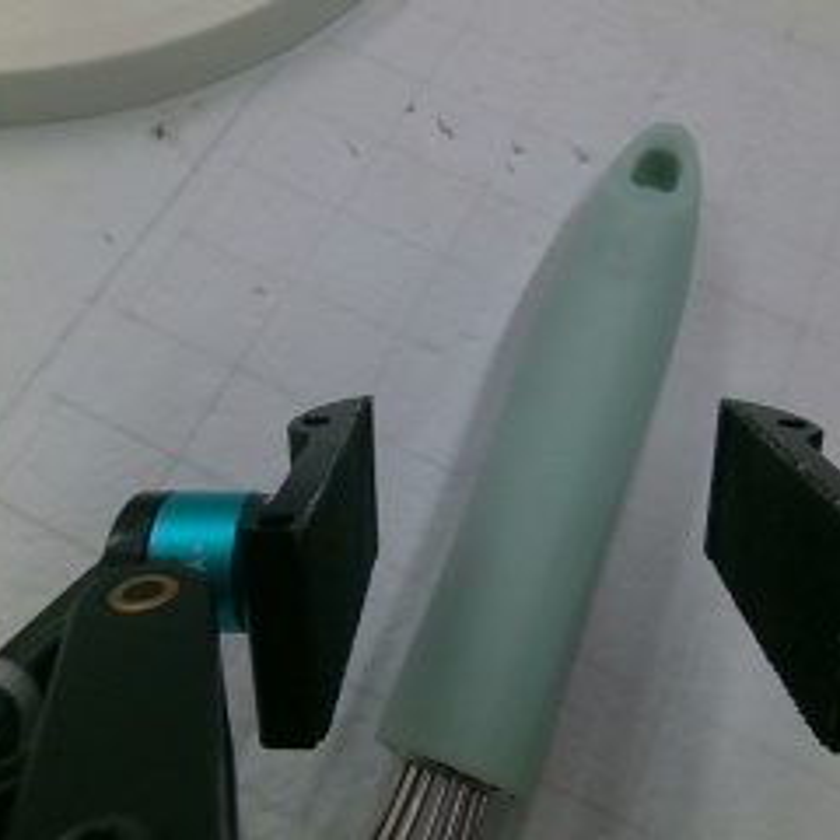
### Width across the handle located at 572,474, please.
around 23 millimeters

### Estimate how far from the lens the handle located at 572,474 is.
around 116 millimeters

